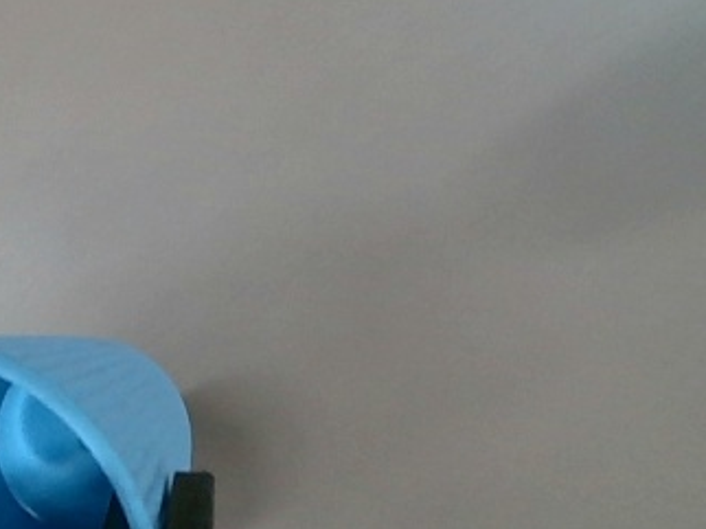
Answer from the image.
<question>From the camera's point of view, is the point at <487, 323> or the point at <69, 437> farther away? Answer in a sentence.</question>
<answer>The point at <487, 323> is farther.</answer>
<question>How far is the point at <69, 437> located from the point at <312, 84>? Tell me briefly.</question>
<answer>Around 26 centimetres.</answer>
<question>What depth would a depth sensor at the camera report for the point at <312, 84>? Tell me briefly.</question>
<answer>Around 44 centimetres.</answer>
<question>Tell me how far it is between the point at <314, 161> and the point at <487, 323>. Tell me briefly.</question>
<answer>Best guess: 12 centimetres.</answer>
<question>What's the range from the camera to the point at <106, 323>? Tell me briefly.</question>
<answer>47 centimetres, roughly.</answer>
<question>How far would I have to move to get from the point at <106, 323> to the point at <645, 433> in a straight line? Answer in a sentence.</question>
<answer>My estimate is 29 centimetres.</answer>
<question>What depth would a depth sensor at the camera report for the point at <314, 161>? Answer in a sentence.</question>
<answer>Its depth is about 45 centimetres.</answer>
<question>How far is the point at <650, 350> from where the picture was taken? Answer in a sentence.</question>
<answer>The depth is 45 centimetres.</answer>
